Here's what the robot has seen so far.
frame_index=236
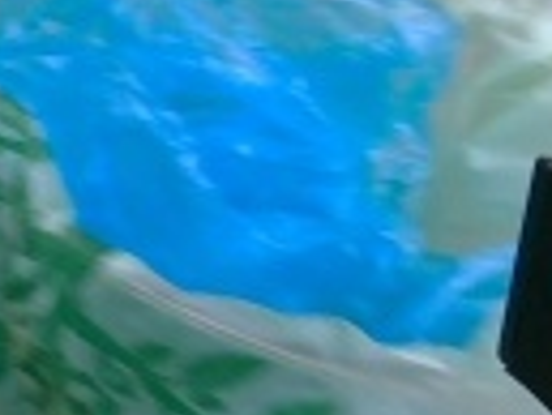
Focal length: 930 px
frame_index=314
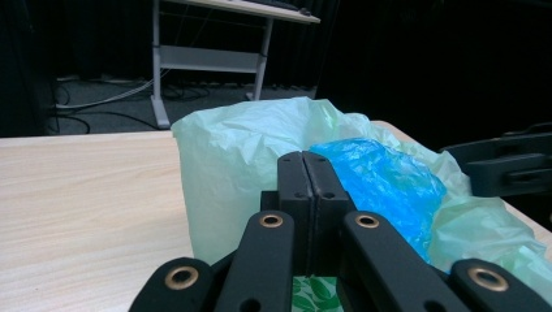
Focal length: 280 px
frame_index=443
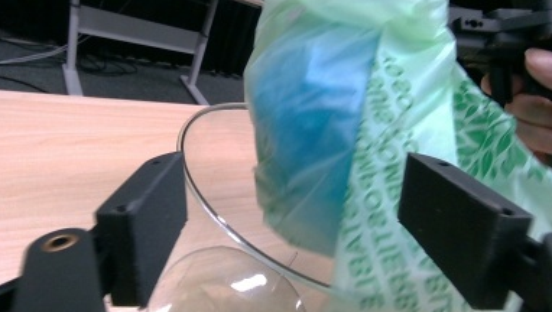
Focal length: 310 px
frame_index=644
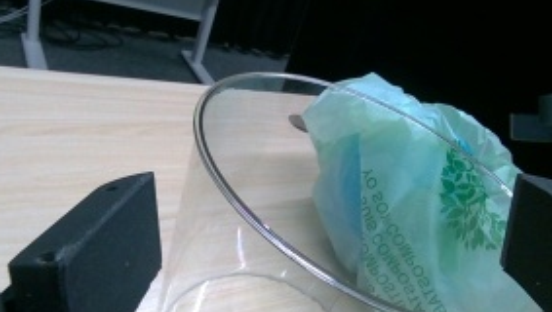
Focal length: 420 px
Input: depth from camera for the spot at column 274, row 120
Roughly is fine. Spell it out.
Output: Twenty-one centimetres
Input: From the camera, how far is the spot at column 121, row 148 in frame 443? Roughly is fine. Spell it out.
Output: Thirty-eight centimetres
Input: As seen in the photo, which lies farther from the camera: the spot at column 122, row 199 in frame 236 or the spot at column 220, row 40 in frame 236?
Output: The spot at column 220, row 40 in frame 236
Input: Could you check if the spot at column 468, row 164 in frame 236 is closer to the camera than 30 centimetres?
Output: Yes
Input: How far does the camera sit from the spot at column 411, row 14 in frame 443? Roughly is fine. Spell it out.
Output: Fifteen centimetres
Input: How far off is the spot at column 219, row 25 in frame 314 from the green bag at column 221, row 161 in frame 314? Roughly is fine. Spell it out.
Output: Two hundred twenty-seven centimetres
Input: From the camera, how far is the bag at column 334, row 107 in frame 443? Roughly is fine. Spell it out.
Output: Fifteen centimetres
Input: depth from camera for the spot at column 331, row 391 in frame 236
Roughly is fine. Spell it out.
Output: Twelve centimetres
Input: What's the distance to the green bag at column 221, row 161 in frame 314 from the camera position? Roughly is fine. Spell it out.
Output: Fourteen centimetres
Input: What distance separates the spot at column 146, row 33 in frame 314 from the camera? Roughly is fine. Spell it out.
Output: Two hundred six centimetres
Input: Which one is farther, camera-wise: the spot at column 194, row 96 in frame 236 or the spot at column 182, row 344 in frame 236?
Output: The spot at column 194, row 96 in frame 236
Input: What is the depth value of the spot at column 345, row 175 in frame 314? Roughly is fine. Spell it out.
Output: Fourteen centimetres
